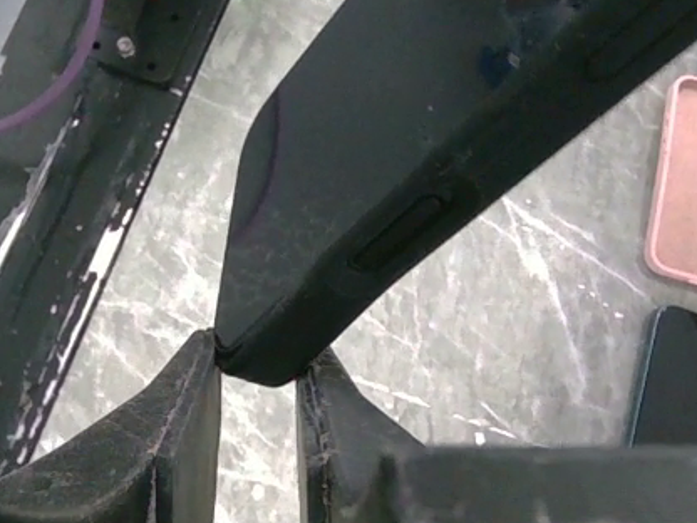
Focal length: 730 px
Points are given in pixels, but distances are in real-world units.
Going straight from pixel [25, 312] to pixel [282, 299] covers 0.37 meters.
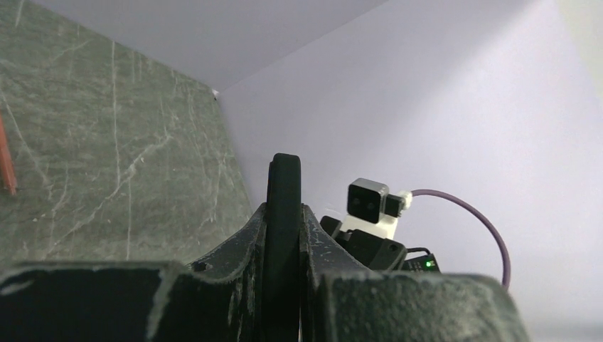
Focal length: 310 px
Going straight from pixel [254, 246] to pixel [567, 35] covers 0.94 meters.
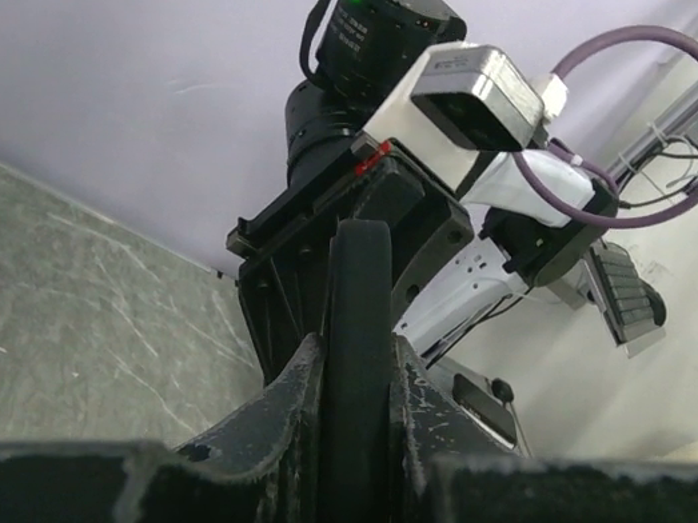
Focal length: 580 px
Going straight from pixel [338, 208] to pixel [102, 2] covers 0.58 meters.
